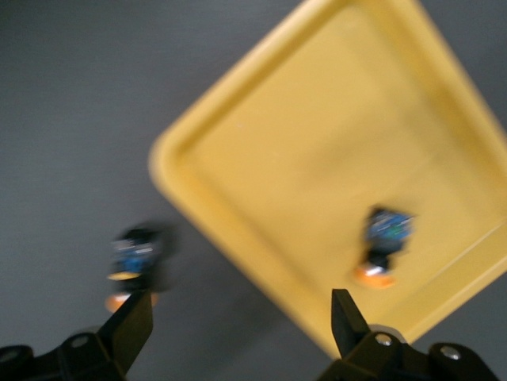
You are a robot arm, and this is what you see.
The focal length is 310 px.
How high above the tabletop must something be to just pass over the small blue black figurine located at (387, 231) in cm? Approximately 3.0 centimetres
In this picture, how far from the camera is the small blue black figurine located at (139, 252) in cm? Approximately 29.3 centimetres
